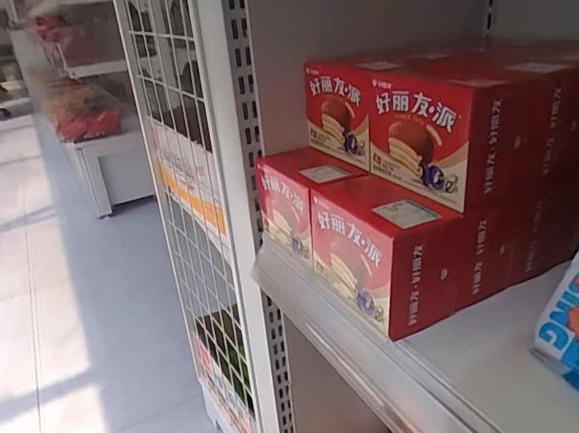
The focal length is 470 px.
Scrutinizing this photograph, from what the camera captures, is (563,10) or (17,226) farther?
(17,226)

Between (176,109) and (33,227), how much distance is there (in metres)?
1.330

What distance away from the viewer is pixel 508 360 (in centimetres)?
31.0

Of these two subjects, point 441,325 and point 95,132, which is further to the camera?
point 95,132

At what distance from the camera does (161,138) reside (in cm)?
73.8

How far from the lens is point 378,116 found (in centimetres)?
38.4

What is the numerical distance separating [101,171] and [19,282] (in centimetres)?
52.9

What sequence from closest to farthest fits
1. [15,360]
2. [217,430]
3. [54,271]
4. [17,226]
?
[217,430] < [15,360] < [54,271] < [17,226]

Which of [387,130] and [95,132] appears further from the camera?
[95,132]

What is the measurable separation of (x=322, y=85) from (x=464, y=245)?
20.3 centimetres

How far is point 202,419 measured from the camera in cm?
106.3

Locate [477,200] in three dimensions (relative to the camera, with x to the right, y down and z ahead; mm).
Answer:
(133, -12, 331)

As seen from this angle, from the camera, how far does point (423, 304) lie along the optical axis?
0.339 metres

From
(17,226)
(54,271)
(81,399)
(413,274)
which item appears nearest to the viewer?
(413,274)

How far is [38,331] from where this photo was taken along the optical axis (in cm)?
141.2

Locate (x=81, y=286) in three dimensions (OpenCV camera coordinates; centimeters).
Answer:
(-67.7, 22.9, 152.3)

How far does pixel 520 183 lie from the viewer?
0.347 meters

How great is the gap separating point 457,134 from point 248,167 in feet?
0.774

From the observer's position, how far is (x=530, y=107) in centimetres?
32.2

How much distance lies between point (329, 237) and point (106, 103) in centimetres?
161.8

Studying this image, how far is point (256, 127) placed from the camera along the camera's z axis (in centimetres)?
47.8

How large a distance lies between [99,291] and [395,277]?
1.345 m

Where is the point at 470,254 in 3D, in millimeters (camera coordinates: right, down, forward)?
(136, 29, 350)
